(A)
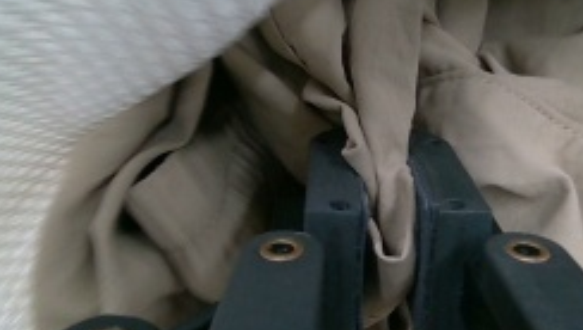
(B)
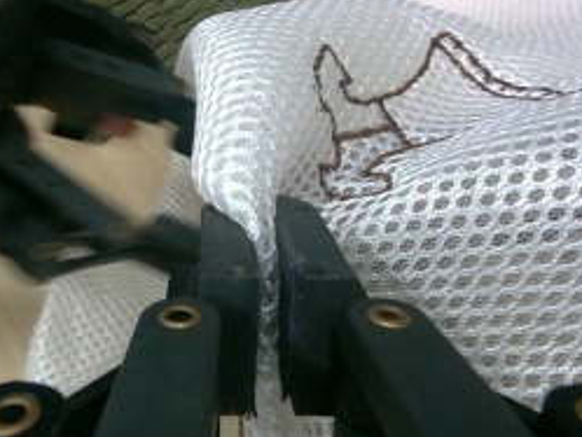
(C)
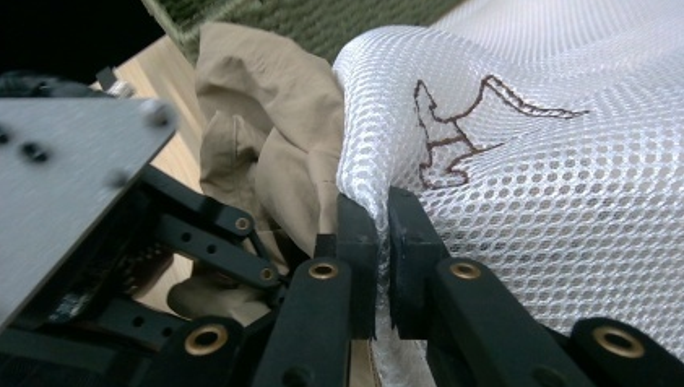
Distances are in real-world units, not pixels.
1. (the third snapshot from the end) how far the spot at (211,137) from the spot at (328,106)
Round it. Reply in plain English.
I get 0.03 metres.
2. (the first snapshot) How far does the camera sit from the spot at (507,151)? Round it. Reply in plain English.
I'd say 0.11 metres.
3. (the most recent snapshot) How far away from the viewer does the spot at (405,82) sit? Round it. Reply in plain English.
Maybe 0.14 metres.
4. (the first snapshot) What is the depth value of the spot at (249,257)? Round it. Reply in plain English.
Depth: 0.07 metres.
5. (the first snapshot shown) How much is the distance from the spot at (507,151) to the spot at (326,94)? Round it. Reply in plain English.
Around 0.04 metres, point to point.
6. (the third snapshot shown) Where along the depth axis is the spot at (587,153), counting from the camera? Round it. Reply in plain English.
Roughly 0.10 metres from the viewpoint.
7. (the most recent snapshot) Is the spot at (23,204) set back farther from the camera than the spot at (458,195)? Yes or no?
No
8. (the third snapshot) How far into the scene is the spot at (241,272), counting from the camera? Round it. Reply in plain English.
0.13 metres or so.
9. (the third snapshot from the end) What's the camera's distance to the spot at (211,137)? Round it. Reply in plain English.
Estimated at 0.11 metres.
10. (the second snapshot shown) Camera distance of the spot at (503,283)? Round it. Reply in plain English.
Depth: 0.12 metres.
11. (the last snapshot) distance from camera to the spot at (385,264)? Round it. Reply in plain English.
Approximately 0.09 metres.
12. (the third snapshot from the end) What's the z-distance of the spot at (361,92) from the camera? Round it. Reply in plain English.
That's 0.09 metres.
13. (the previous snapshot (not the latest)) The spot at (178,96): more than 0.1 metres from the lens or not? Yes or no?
Yes
